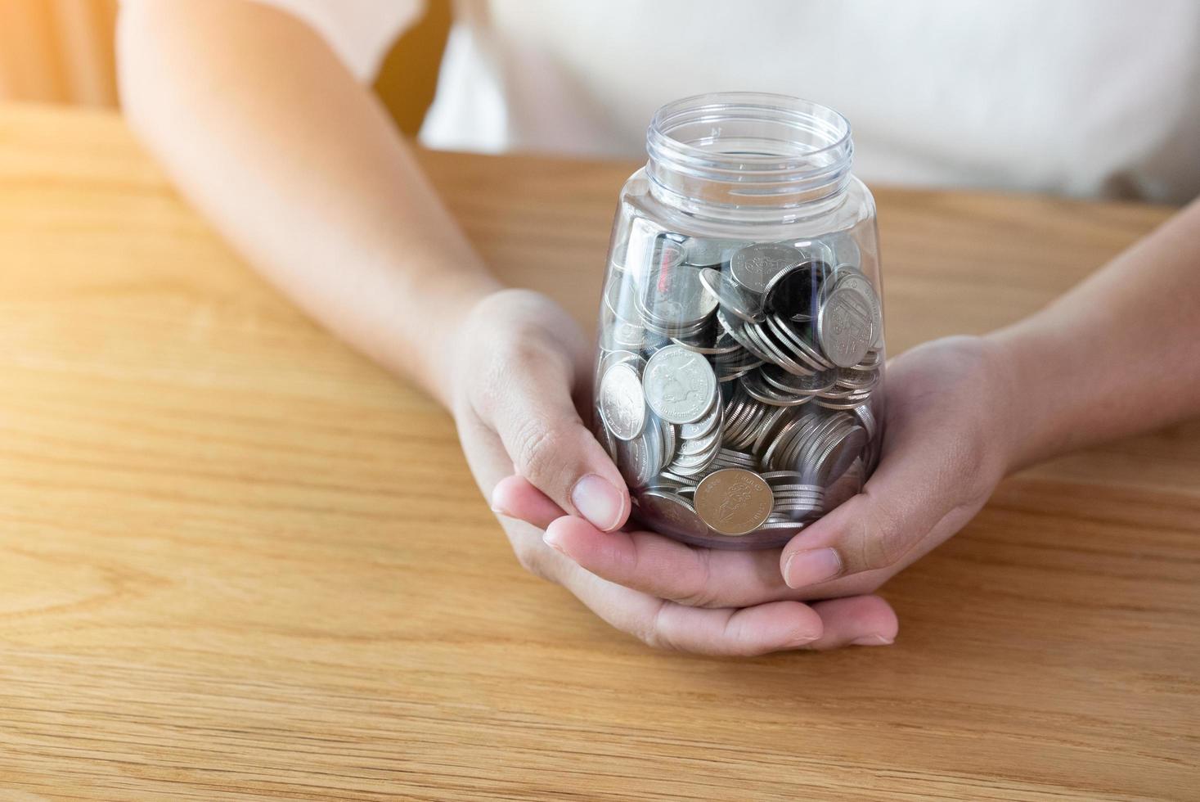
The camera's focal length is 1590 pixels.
**Question:** what is distance of the gold-colored coin located at (734, 501) to the camera
Measure in inches. No need to be exact. Spell it out.
**Answer:** seventeen inches

**Question:** How much is the width of the clear glass jar located at (740, 323), in inches? No need to be exact. Spell it out.
**Answer:** three inches

**Question:** What's the span of the clear glass jar located at (740, 323) along its longest direction, in inches? No need to be exact. Spell it out.
**Answer:** five inches

**Question:** Before I pick it up, is the gold-colored coin located at (734, 501) wider than 0.46 inches? (Y/N)
**Answer:** Y

